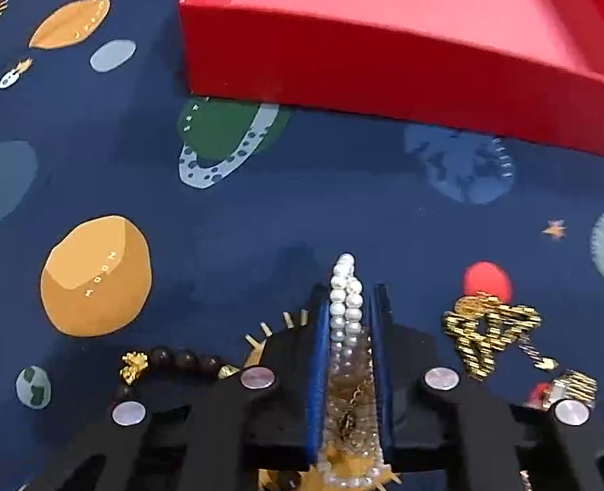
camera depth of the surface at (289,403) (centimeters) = 7.8
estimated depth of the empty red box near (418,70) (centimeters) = 14.8
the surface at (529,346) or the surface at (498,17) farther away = surface at (498,17)
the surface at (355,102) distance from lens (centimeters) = 16.9
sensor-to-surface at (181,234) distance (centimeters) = 14.9
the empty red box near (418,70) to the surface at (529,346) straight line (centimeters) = 11.6
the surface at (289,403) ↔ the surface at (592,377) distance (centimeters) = 13.5
